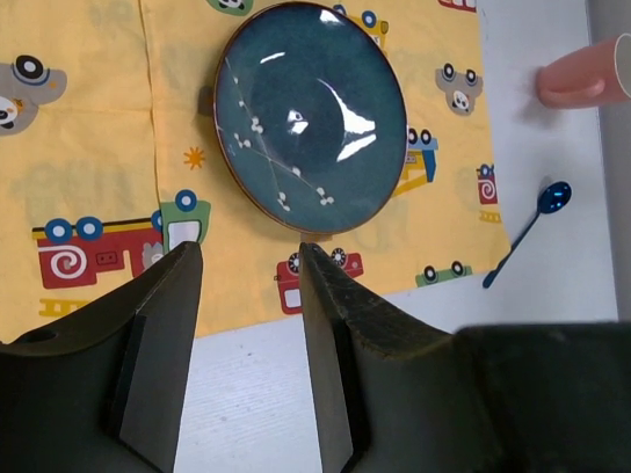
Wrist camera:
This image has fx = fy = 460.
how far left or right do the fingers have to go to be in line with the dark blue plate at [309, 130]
My estimate is 4.8 cm right.

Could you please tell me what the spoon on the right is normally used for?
Stirring or eating food

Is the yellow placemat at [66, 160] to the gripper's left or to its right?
Pretty sure it's left.

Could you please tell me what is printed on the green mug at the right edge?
The mug at the right edge is actually pink, and no print is visible on it.

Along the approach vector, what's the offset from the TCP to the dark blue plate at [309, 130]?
Approximately 24.2 cm.

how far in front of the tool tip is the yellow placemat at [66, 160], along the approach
Approx. 15.2 cm.

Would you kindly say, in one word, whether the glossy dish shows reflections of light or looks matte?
Reflections

